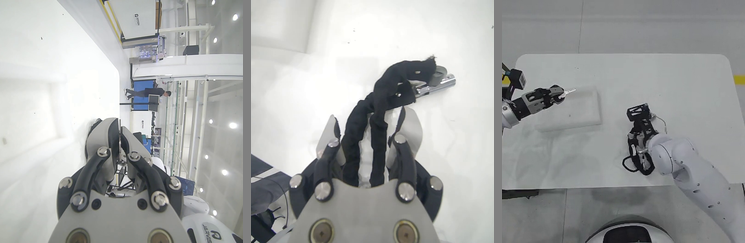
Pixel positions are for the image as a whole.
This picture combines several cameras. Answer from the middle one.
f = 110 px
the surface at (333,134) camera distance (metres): 0.10
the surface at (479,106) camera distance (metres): 0.16
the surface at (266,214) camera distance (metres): 1.29
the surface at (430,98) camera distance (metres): 0.17
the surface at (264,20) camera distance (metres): 0.11
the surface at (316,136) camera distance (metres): 0.20
